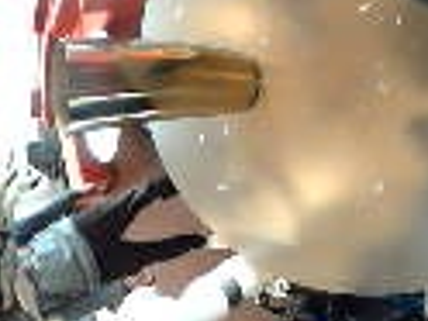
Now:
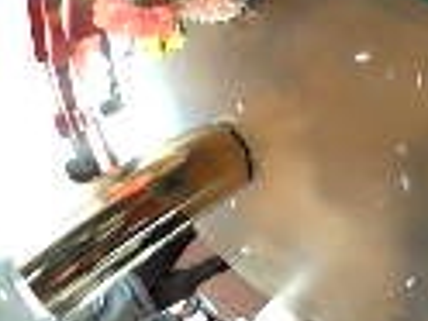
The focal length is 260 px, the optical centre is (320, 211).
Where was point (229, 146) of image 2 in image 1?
[242, 69]
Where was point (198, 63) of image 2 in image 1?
[241, 6]
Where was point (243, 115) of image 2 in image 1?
[264, 48]
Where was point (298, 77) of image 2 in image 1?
[318, 20]
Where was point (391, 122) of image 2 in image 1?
[376, 47]
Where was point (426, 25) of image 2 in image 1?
out of view
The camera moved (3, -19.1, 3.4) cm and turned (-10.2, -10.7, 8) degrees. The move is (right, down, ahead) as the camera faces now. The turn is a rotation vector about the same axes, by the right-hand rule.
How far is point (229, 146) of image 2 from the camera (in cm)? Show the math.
In image 1: (242, 69)
Lens distortion: too large to triangulate
Estimated depth ≈ 29.7 cm
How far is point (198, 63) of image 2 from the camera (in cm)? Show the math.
In image 1: (241, 6)
Lens distortion: too large to triangulate
Estimated depth ≈ 28.0 cm
